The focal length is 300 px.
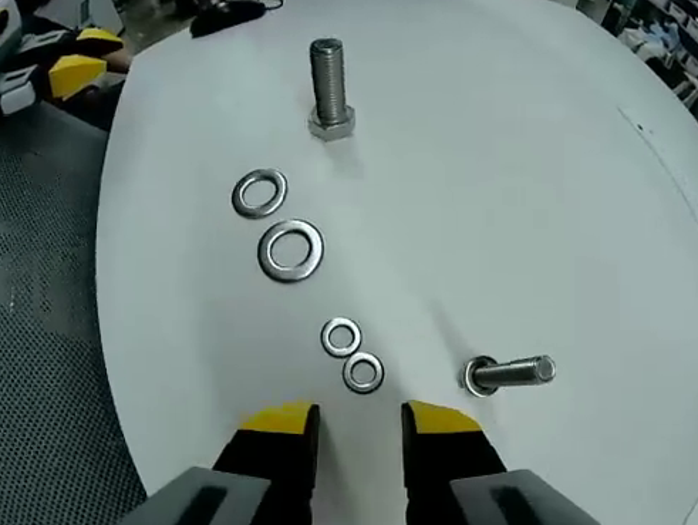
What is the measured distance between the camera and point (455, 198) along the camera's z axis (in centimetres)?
16.8

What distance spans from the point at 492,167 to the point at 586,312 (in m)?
0.111

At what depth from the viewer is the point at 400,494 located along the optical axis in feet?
0.355

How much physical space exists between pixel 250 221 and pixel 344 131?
0.276 feet

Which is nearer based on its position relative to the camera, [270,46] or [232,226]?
[232,226]

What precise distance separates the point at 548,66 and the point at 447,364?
0.369m

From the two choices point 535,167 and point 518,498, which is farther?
point 535,167

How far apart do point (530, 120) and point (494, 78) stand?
6.2 cm

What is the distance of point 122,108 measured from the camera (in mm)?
243

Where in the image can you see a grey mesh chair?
(2, 360)

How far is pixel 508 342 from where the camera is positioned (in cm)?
13.4

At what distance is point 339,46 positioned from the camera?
0.434ft

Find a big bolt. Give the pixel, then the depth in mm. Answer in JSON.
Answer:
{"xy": [327, 88], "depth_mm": 156}

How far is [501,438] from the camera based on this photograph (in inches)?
4.53

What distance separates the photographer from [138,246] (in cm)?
16.6

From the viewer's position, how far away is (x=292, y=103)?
0.209 metres

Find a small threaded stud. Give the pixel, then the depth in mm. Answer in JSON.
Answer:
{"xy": [511, 373], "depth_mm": 91}

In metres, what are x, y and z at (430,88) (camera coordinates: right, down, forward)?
(0.067, -0.143, 0.212)

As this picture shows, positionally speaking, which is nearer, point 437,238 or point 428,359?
point 428,359

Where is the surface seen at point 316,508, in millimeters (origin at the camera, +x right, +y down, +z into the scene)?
(-15, 117, 107)

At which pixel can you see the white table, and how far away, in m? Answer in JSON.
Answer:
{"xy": [513, 147], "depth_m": 0.185}
